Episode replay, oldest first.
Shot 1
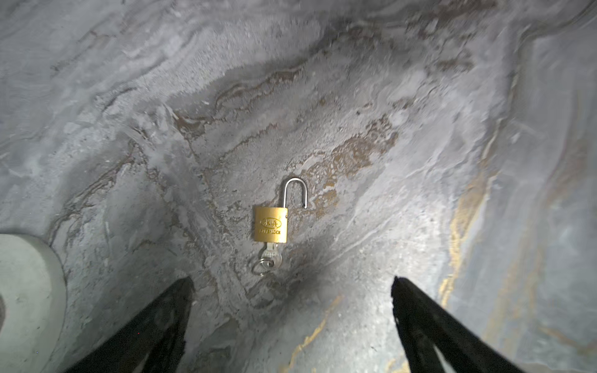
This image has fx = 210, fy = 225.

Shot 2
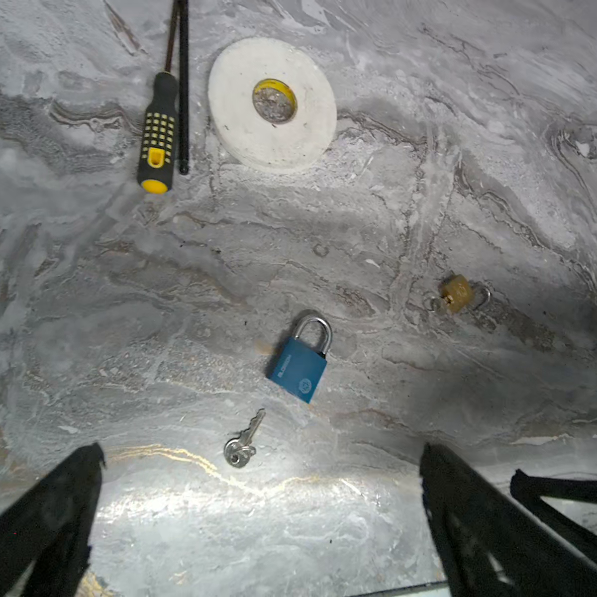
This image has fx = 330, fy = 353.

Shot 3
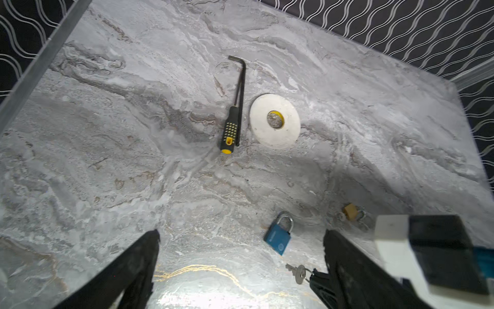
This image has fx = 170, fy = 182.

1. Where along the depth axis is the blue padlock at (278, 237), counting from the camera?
29.6 cm
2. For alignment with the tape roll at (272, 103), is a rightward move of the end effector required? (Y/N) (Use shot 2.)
Y
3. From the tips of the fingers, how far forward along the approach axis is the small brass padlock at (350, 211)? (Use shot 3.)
19.2 cm
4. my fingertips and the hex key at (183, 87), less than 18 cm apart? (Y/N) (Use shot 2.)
N
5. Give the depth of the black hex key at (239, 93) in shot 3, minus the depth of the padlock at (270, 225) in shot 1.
22.2 cm
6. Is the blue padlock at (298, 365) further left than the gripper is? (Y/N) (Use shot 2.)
N
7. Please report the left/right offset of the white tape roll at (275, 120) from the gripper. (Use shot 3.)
Right: 7.7 cm
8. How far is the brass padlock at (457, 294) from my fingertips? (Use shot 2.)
28.0 cm
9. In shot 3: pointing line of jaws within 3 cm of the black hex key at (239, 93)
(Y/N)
Y
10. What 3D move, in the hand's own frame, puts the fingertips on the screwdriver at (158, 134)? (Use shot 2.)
Left: 7.3 cm, up: 6.6 cm, forward: 20.2 cm
